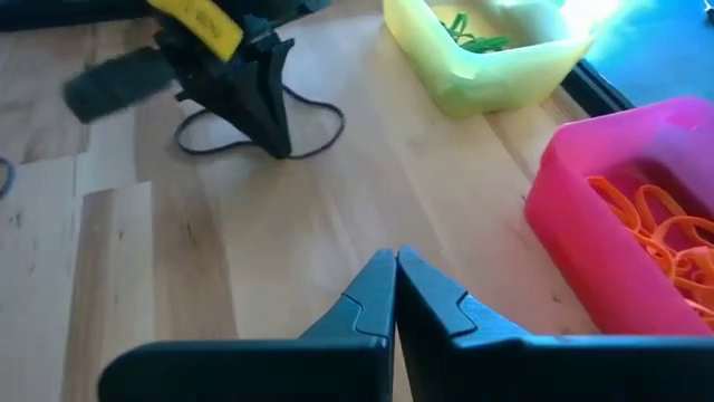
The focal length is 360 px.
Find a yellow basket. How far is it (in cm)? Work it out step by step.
Pixel: (509, 78)
Edges: (408, 58), (579, 58)
Span in the image = 579 - 408 = 171 px
Real span ≈ 14.0 cm
Depth = focal length * real span / span in the image = 360 * 14.0 / 171 = 29.5 cm
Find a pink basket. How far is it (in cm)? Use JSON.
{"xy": [643, 145], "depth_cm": 25.8}
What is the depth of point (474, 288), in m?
0.224
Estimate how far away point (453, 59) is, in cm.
26.6
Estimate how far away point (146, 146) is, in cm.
27.4
